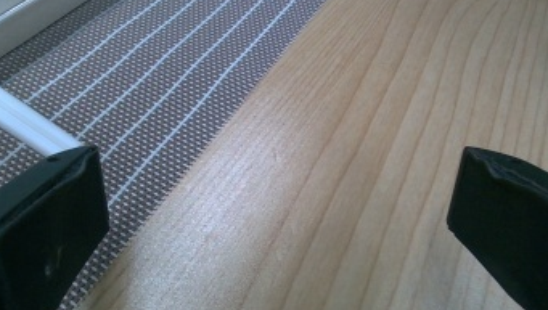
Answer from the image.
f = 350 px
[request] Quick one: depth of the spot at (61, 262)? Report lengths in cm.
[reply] I'd estimate 7 cm.
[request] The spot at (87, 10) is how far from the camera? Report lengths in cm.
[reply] The camera is 15 cm from the spot at (87, 10).
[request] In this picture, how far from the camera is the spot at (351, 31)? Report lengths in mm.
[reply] It's roughly 168 mm from the lens.
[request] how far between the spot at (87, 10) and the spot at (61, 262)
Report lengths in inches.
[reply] It's about 5 in.
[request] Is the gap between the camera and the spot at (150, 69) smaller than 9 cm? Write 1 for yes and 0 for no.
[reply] 0
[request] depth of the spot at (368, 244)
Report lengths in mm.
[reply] 113 mm or so.
